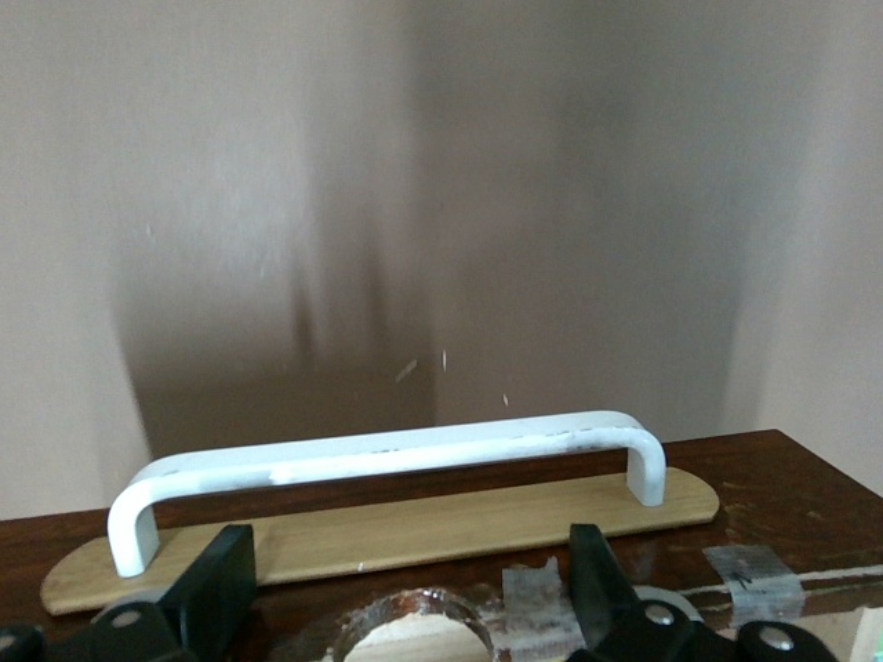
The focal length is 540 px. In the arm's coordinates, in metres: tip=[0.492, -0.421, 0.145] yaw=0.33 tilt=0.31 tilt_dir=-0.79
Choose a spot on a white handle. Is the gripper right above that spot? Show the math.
White handle: at (188, 475)
Spot straight below the gripper: (412, 539)
Offset right in the image ~ -0.062 m
Offset up in the image ~ 0.029 m
Image right, in the arm's axes = (cos(yaw), sin(yaw)) = (cos(0.33), sin(0.33)) = (0.946, 0.324)
Image up, in the arm's axes = (-sin(yaw), cos(yaw)) = (-0.324, 0.946)
Move = offset right * image right + offset up * image up = -0.062 * (0.946, 0.324) + 0.029 * (-0.324, 0.946) = (-0.068, 0.007) m
New position = tip + move = (0.492, -0.421) + (-0.068, 0.007) = (0.424, -0.414) m
Distance to move = sqrt((-0.068)**2 + 0.007**2) = 0.068 m
Lined up (within 0.02 m)? 0.068 >= 0.02, so no
